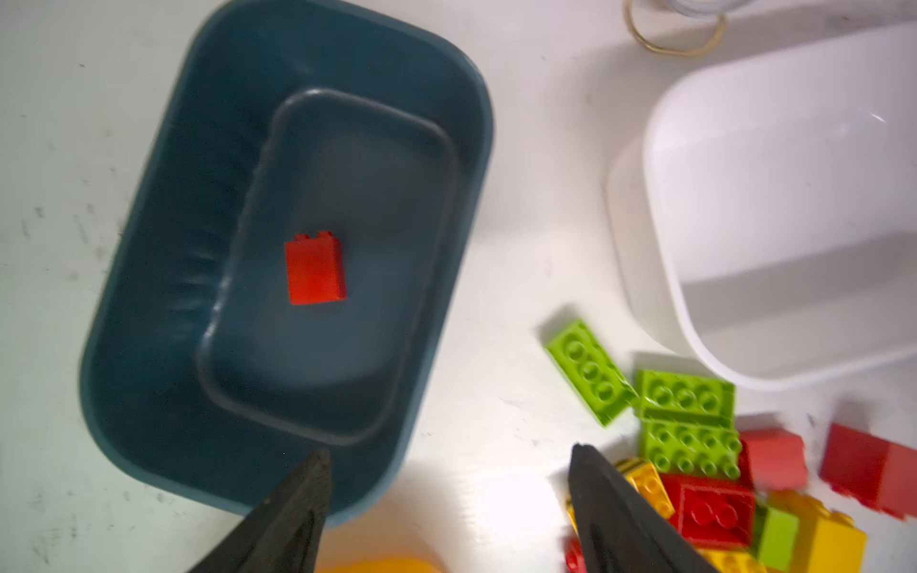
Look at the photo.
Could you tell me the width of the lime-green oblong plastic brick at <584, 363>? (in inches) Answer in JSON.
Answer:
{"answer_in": 1.2}
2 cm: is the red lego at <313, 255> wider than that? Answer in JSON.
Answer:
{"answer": true}
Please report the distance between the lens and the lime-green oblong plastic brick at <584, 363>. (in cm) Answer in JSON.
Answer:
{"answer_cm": 22.2}
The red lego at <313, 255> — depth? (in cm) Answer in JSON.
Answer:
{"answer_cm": 20.8}
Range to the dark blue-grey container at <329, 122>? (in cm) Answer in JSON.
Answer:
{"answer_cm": 22.5}
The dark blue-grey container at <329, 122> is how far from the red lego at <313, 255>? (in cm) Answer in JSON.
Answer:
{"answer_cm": 9.0}
